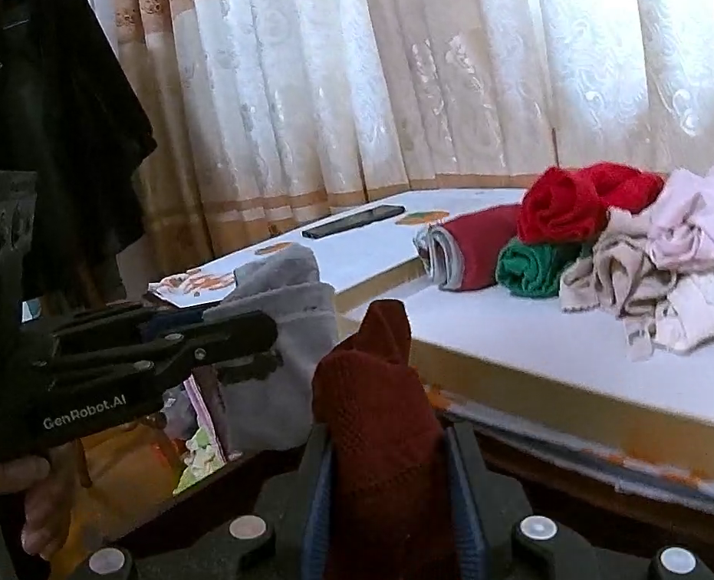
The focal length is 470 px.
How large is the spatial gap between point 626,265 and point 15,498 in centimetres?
36.2

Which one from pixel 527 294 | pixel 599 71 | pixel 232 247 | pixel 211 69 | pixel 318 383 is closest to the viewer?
pixel 318 383

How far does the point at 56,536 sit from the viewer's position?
177 millimetres

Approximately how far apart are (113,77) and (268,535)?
1.38 m

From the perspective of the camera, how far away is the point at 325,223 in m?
0.79

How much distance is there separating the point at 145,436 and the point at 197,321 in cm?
159.2

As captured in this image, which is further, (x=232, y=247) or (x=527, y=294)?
(x=232, y=247)

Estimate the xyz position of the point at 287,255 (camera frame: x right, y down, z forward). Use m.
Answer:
(-0.032, -0.016, 0.218)

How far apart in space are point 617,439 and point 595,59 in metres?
0.61

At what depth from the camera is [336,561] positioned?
102mm

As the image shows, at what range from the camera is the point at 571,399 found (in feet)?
0.61

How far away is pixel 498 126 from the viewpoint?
0.75 m

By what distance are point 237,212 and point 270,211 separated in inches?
7.99

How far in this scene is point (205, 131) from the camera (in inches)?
55.74

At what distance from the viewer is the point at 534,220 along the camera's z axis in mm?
312

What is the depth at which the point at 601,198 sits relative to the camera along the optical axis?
12.14 inches

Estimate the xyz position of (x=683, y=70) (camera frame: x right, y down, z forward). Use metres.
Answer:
(0.432, -0.307, 0.473)

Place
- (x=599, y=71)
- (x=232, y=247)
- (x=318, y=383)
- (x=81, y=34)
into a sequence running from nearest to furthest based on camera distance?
(x=318, y=383), (x=599, y=71), (x=81, y=34), (x=232, y=247)

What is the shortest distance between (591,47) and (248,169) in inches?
38.83

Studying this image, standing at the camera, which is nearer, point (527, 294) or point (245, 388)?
point (245, 388)

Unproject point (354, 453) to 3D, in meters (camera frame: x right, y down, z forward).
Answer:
(-0.001, 0.037, 0.103)

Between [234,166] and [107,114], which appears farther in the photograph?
[234,166]

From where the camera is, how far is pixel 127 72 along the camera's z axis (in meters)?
1.46
